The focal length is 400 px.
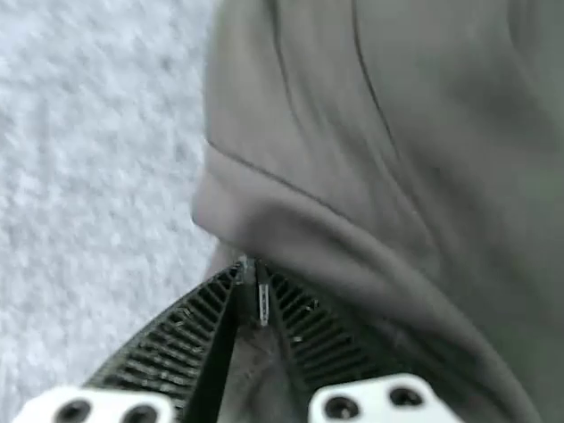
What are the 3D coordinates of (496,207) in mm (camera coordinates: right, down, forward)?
(67, -1, 129)

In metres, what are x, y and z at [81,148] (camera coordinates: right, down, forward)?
(-0.070, -0.022, 0.140)

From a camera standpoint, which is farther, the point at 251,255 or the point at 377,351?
the point at 251,255

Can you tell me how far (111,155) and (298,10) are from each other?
80 mm

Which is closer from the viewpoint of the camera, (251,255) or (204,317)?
(204,317)

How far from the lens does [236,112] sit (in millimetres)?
133

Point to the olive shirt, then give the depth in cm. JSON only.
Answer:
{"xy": [382, 157], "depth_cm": 13.0}

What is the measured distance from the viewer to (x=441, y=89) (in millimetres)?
124

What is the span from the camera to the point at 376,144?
0.129 metres

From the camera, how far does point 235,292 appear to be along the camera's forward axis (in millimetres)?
115

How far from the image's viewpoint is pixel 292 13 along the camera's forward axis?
0.128 metres

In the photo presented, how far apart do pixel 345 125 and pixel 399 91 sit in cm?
1.9

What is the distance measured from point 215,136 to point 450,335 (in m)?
0.103

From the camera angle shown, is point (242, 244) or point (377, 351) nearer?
point (377, 351)

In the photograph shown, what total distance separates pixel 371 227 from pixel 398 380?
6.3 cm

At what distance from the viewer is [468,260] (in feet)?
0.439

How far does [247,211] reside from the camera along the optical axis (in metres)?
0.133

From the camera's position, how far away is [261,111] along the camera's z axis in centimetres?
13.2
